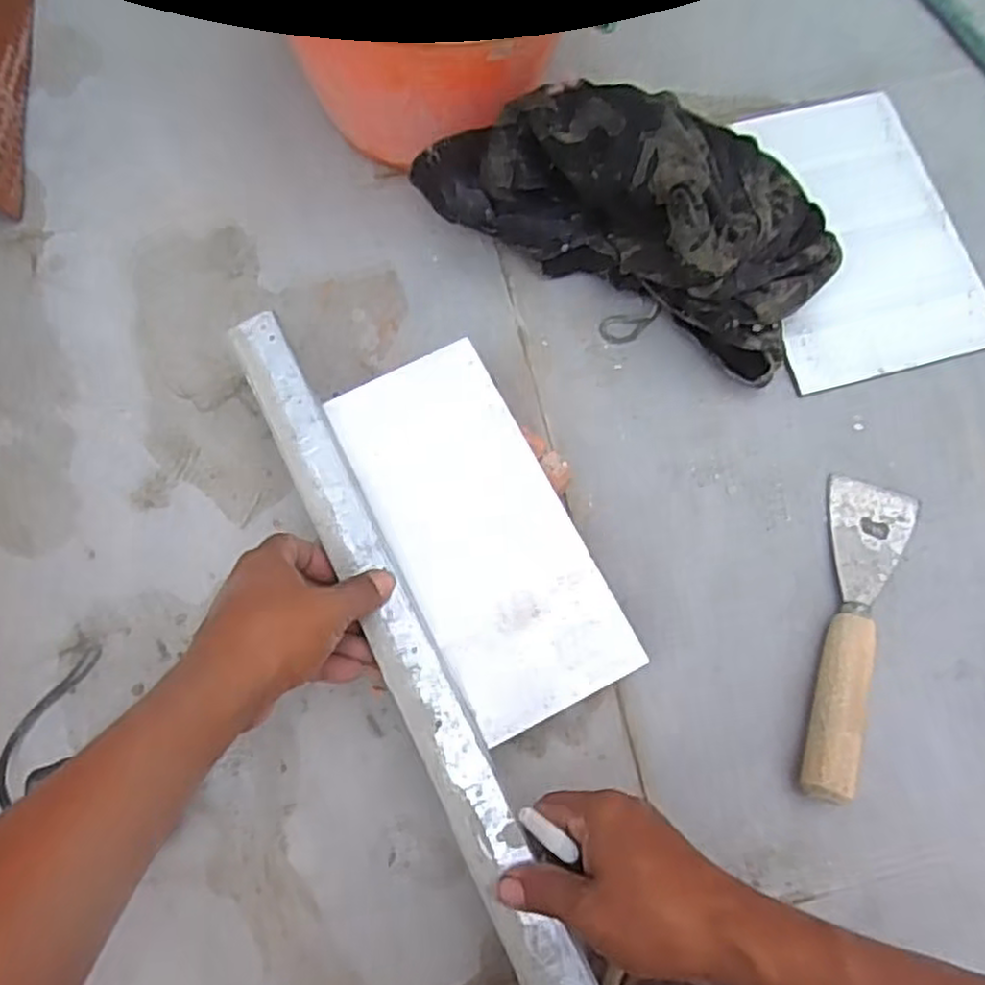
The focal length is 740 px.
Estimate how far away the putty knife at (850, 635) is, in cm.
51.1
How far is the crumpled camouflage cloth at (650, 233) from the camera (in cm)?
54.3
